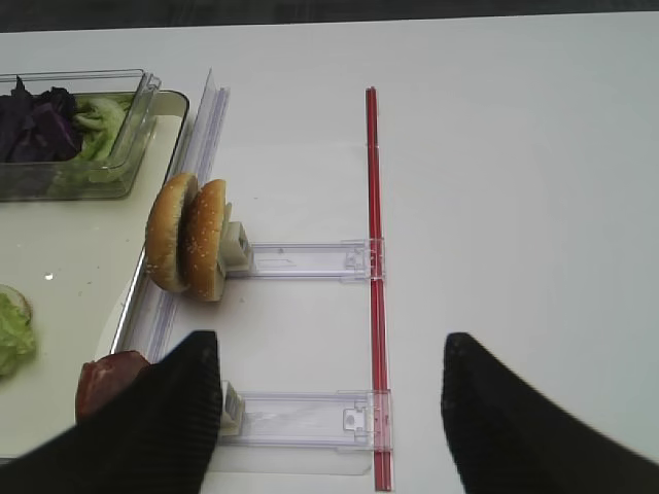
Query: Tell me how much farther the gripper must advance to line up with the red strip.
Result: 22.1 cm.
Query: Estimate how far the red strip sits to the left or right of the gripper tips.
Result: Right by 3.6 cm.
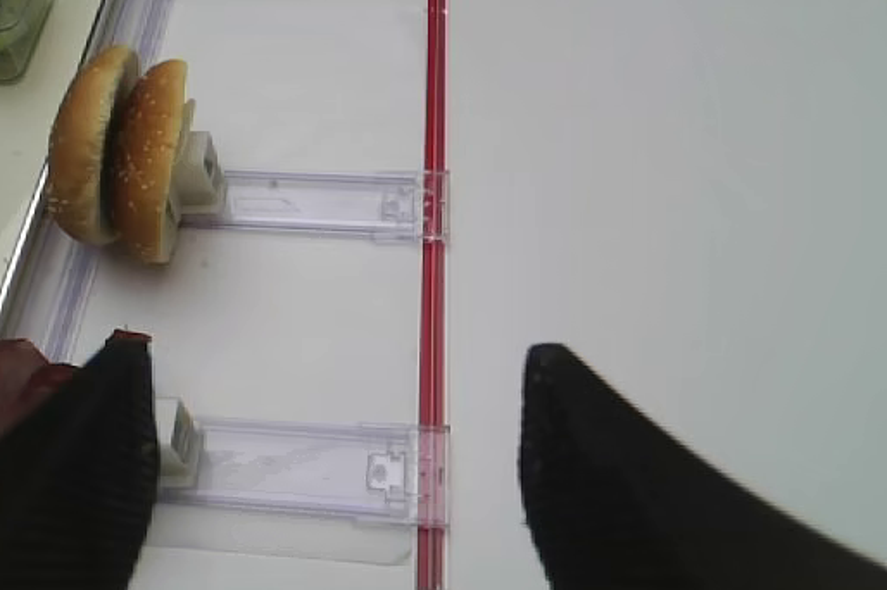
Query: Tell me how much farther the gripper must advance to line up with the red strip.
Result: 22.4 cm.
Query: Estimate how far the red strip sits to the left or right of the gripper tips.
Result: Right by 4.3 cm.
